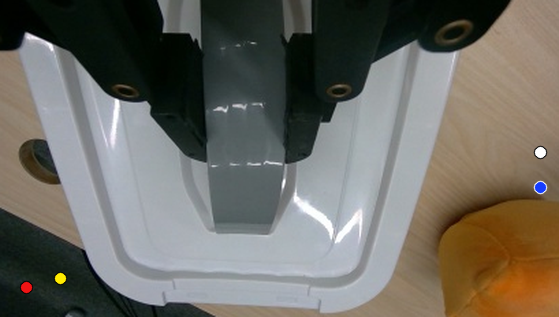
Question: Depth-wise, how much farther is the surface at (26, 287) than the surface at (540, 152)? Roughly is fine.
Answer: 101 cm more distance.

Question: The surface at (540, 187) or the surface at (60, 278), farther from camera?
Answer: The surface at (60, 278) is the more distant one.

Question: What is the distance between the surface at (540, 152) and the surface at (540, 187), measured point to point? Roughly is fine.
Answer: Roughly 4 cm in a straight line.

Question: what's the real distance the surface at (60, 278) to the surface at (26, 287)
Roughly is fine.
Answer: Around 18 cm.

